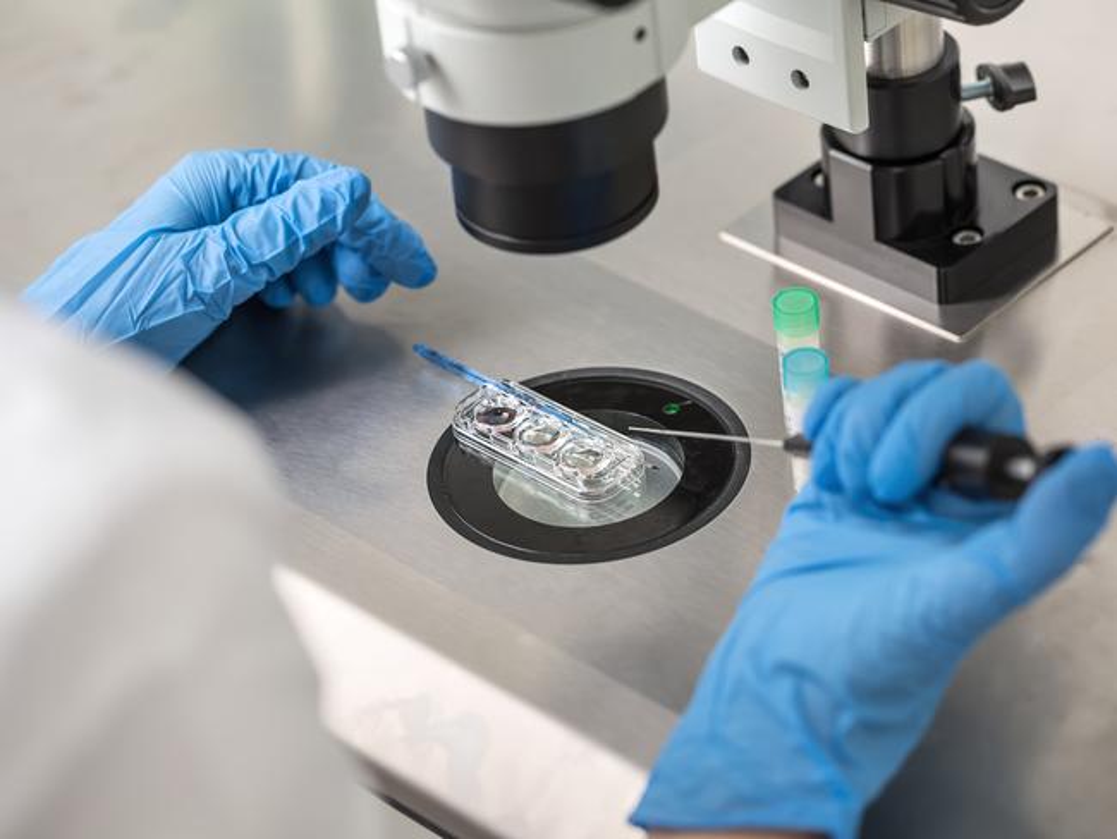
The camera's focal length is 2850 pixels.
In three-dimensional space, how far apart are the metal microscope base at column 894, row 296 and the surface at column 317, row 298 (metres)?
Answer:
About 0.187 meters.
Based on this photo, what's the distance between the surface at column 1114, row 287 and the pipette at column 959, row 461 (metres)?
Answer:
About 0.186 meters.
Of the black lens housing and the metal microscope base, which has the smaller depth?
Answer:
The black lens housing.
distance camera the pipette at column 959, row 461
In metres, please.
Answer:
About 0.730 meters.
